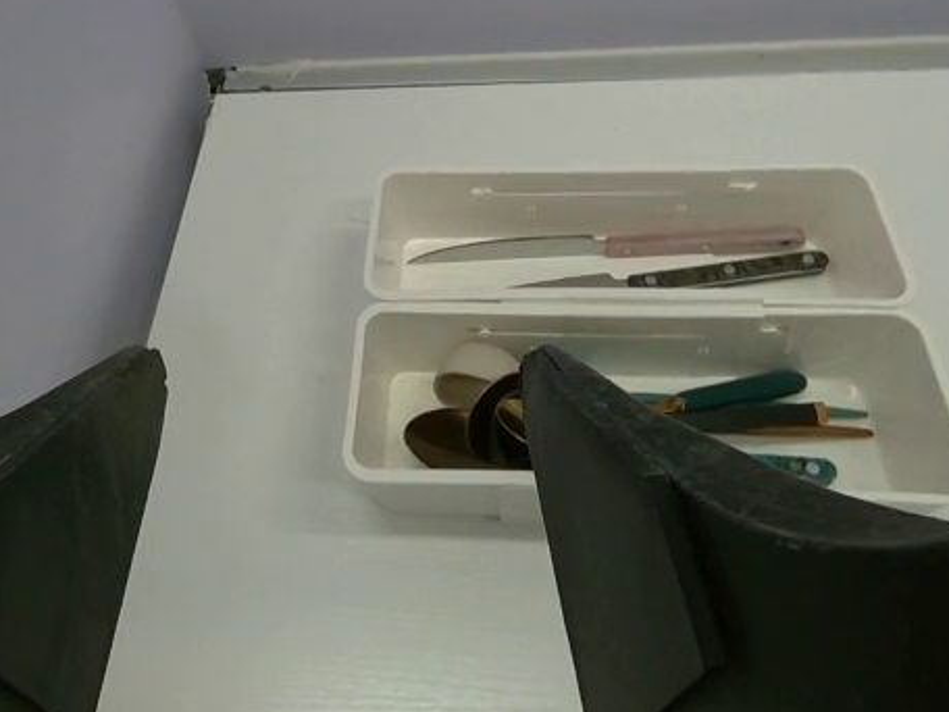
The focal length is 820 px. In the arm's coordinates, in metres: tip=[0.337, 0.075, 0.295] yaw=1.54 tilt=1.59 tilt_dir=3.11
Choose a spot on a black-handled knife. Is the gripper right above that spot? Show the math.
Black-handled knife: pixel (698, 273)
Where the gripper would land: (439, 704)
Offset right in the image ~ 0.163 m
Offset up in the image ~ 0.218 m
Image right, in the arm's axes = (cos(yaw), sin(yaw)) = (cos(1.54), sin(1.54)) = (0.031, 1.000)
Image up, in the arm's axes = (-sin(yaw), cos(yaw)) = (-1.000, 0.031)
Move = offset right * image right + offset up * image up = 0.163 * (0.031, 1.000) + 0.218 * (-1.000, 0.031) = (-0.213, 0.170) m
Target = tip + move = (0.337, 0.075) + (-0.213, 0.170) = (0.124, 0.245) m
Length of the move = sqrt((-0.213)**2 + 0.170**2) = 0.273 m
Lined up (within 0.02 m)? 0.273 >= 0.02, so no
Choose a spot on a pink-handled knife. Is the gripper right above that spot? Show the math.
Pink-handled knife: pixel (614, 248)
Where the gripper would land: (439, 704)
Offset right in the image ~ 0.120 m
Offset up in the image ~ 0.241 m
Image right, in the arm's axes = (cos(yaw), sin(yaw)) = (cos(1.54), sin(1.54)) = (0.031, 1.000)
Image up, in the arm's axes = (-sin(yaw), cos(yaw)) = (-1.000, 0.031)
Move = offset right * image right + offset up * image up = 0.120 * (0.031, 1.000) + 0.241 * (-1.000, 0.031) = (-0.237, 0.127) m
Target = tip + move = (0.337, 0.075) + (-0.237, 0.127) = (0.100, 0.202) m
Length of the move = sqrt((-0.237)**2 + 0.127**2) = 0.269 m
Lined up (within 0.02 m)? 0.269 >= 0.02, so no
